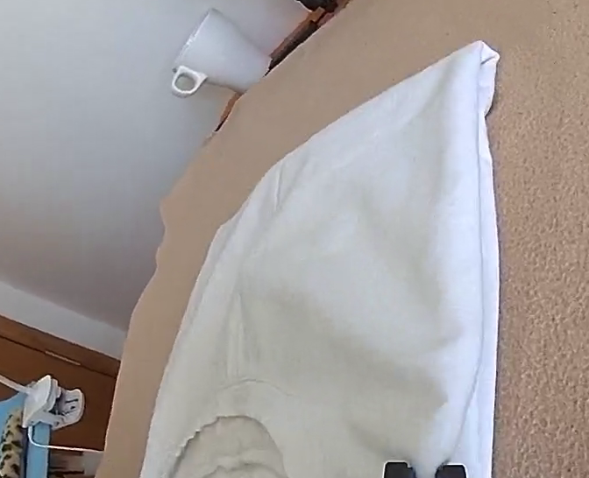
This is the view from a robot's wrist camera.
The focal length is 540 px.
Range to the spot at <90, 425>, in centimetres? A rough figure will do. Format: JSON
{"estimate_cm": 153}
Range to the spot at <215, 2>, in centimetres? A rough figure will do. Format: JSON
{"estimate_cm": 60}
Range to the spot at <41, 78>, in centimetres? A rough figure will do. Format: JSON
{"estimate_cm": 75}
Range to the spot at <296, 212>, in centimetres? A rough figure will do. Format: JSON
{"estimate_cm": 24}
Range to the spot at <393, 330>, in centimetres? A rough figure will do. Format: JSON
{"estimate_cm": 15}
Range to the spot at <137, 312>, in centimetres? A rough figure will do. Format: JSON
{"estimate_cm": 57}
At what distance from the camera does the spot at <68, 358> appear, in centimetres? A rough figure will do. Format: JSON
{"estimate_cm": 163}
